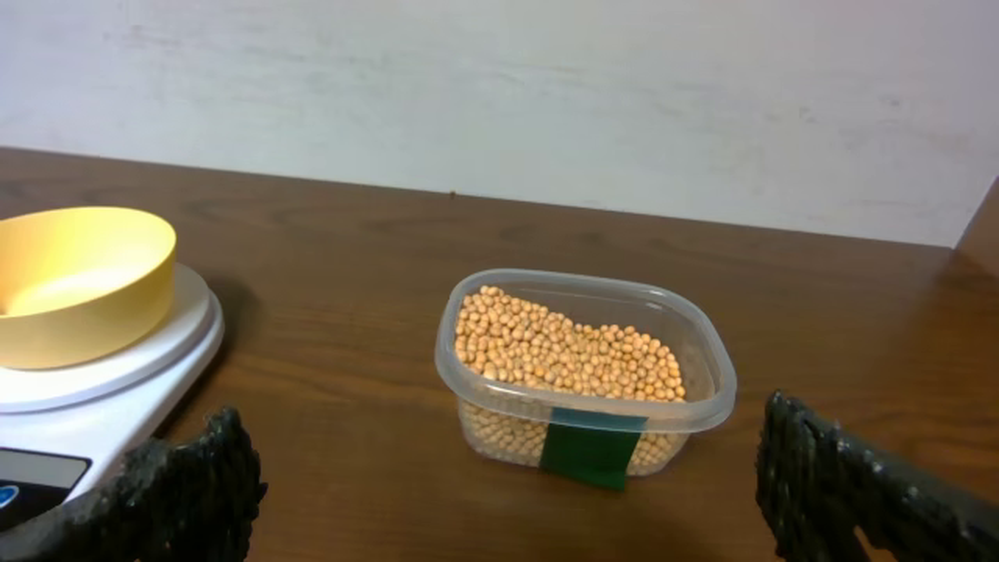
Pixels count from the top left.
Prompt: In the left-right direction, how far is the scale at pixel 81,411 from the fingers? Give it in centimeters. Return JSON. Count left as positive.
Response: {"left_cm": 21.9}

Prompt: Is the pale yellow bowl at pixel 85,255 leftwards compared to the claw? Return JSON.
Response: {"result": true}

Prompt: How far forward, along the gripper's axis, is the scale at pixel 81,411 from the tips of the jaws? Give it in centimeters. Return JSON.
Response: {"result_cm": 13.8}

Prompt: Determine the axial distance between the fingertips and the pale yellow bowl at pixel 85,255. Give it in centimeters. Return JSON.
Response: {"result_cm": 22.6}

